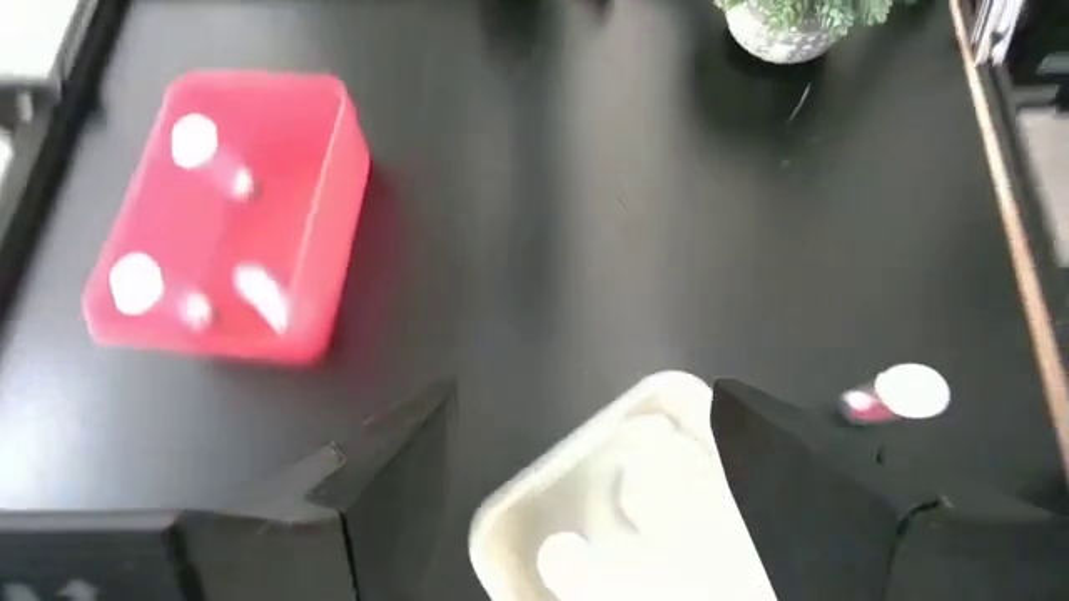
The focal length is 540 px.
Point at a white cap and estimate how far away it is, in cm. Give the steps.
Pixel: (911, 386)
Edges: (911, 364), (911, 418)
Size in pixels = 418 − 364 = 54 px
Physical size ≈ 2.6 cm
Depth = focal length × physical size ÷ size in pixels = 540 × 2.6 ÷ 54 = 26.0 cm
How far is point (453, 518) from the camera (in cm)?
32.5
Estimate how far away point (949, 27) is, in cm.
40.8
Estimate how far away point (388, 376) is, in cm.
35.7
